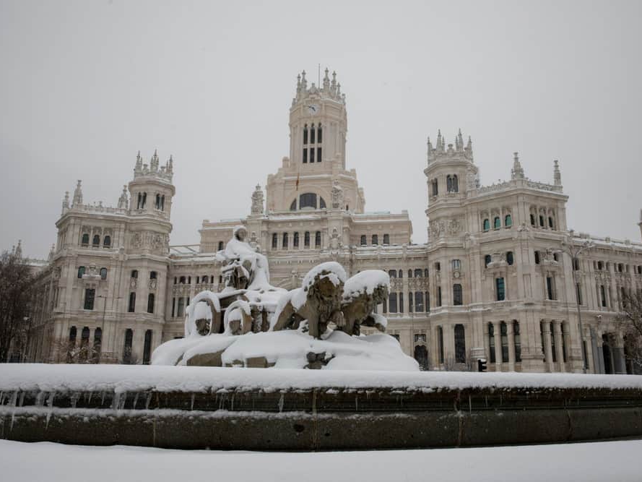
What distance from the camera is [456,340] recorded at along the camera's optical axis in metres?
60.5

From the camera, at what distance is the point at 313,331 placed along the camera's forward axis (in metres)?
15.4

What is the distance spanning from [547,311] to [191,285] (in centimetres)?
4479

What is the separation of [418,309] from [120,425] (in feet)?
197

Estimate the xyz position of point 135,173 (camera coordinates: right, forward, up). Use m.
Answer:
(-25.48, 74.20, 9.23)

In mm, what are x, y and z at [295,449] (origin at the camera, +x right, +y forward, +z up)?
(-399, 8240, -3210)

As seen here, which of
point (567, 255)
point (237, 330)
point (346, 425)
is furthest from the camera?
point (567, 255)

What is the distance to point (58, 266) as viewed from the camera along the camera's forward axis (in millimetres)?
70362

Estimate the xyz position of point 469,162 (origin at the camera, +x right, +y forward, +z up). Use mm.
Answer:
(18430, 65785, 9748)

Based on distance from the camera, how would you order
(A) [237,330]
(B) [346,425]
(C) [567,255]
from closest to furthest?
(B) [346,425], (A) [237,330], (C) [567,255]

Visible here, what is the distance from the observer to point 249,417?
8.31 meters

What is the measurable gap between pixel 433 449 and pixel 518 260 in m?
53.1

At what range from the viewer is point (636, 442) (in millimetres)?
8509

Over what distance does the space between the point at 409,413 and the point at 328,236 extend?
59997 mm

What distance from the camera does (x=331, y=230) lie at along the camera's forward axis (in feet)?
226

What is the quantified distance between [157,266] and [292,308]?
57.9 meters

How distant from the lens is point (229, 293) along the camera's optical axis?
18.6 metres

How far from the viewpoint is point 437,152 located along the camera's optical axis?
222ft

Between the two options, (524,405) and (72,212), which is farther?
(72,212)

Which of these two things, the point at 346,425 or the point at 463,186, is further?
the point at 463,186

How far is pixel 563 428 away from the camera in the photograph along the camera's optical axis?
30.7 ft

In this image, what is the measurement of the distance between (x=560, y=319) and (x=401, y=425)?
54.0 meters

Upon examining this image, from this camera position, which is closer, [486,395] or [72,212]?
[486,395]
